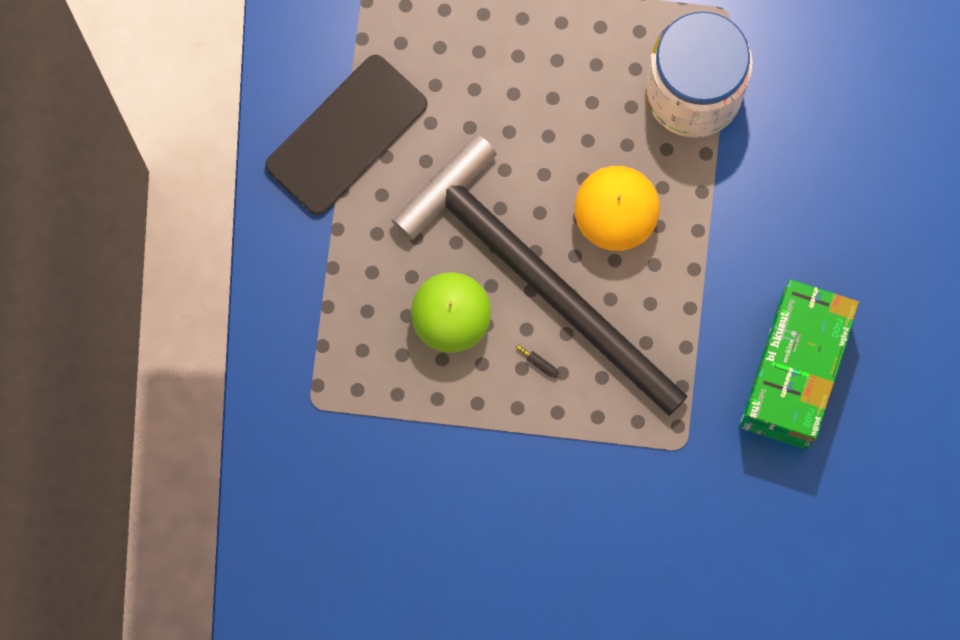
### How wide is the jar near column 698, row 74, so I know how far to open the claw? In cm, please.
9

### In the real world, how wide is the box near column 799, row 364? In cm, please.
7

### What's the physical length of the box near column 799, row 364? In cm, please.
14

